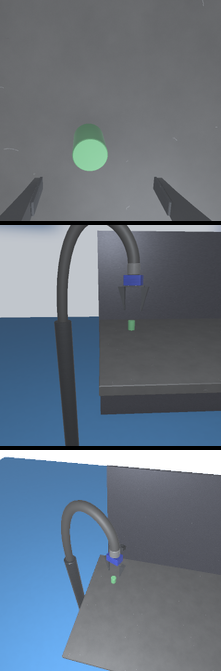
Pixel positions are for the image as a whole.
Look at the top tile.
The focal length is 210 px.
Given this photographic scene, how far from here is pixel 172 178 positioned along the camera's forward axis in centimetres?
26.6

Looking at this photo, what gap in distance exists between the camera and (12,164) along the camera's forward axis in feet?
0.77

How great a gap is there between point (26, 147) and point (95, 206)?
0.367 feet

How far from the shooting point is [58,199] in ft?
0.83

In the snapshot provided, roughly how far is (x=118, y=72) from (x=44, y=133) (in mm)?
105

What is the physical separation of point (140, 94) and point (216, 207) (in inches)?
7.13

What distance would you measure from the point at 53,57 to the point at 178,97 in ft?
0.47

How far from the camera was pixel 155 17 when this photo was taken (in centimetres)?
21.7

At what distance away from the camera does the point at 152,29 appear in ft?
0.72

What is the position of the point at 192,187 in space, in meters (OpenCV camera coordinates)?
(0.100, 0.095, 0.273)

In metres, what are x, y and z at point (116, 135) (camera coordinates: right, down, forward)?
(0.007, 0.029, 0.243)

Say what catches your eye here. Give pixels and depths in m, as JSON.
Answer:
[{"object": "cylinder", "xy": [89, 148], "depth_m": 0.193}]

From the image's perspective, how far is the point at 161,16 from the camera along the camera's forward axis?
0.22m

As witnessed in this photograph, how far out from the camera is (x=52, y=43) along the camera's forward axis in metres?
0.21

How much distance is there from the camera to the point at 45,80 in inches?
8.52
